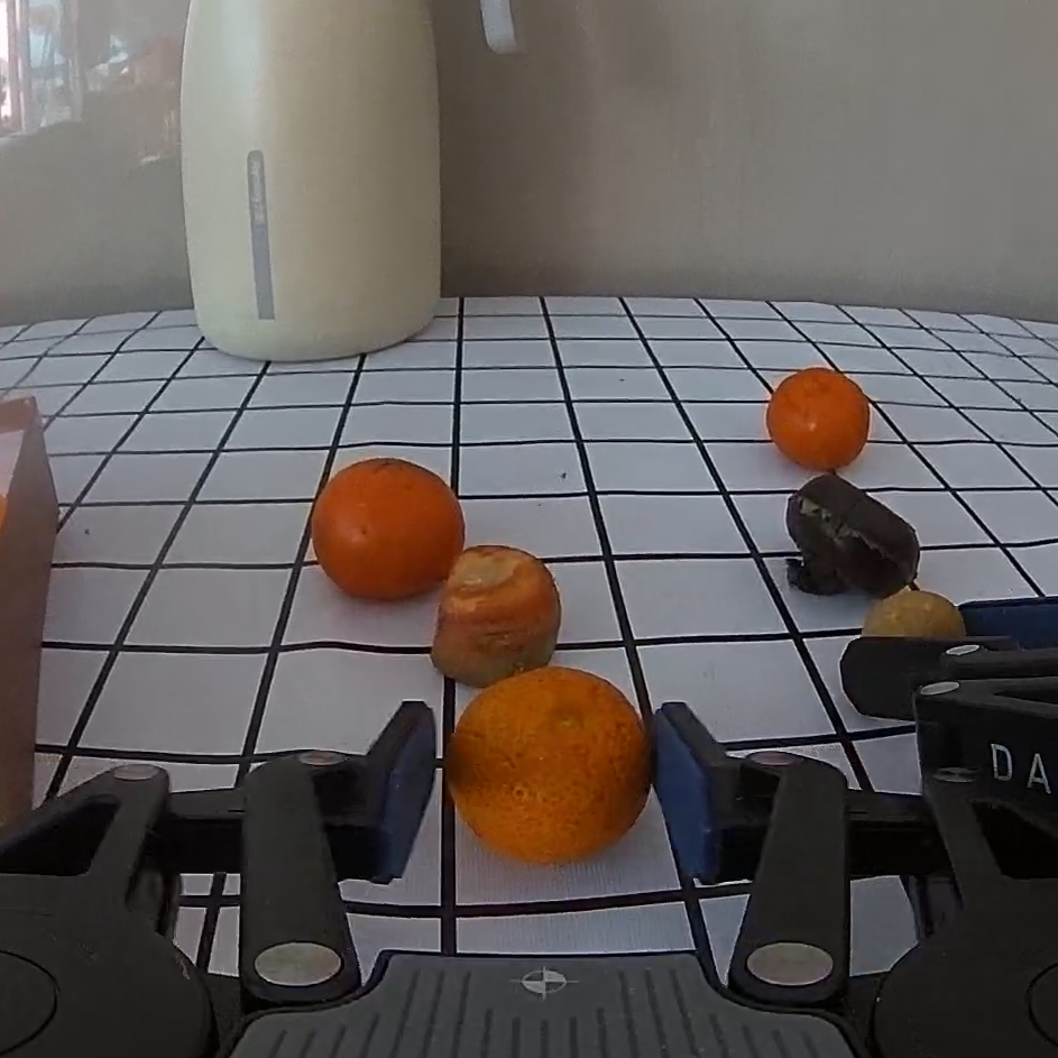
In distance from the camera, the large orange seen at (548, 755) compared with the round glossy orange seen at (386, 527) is closer.
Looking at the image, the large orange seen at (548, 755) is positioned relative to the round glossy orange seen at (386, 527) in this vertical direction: down.
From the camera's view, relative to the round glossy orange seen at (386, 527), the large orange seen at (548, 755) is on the right.
